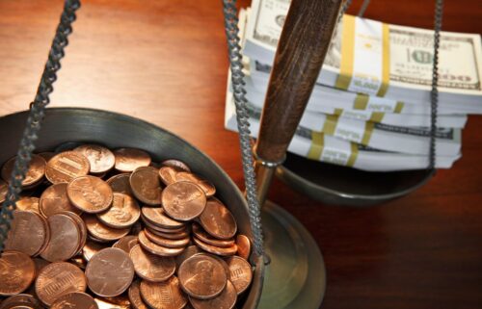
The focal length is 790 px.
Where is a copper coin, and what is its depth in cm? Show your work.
Position in the image: (59, 281)
Endpoints: (35, 291), (83, 271)
Span in pixels = √((83 - 35)² + (291 - 271)²) = 52 px
Real span ≈ 1.9 cm
Depth = focal length · real span / span in pixels = 790 · 1.9 / 52 = 28.9 cm
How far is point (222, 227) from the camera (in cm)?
30.5
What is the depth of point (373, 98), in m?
0.358
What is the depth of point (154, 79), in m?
0.427
